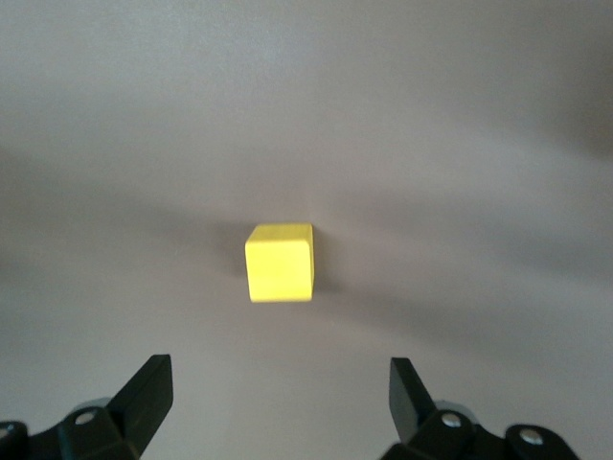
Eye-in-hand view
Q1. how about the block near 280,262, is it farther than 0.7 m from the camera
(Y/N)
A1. N

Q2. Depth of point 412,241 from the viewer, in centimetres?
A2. It's about 32.1 cm away.

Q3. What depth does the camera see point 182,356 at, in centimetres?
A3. It's roughly 37.4 cm from the lens.

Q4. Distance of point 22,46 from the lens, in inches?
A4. Its depth is about 11.7 in.

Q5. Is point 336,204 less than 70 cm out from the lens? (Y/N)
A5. Y

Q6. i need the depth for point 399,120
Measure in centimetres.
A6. The depth is 29.3 cm.

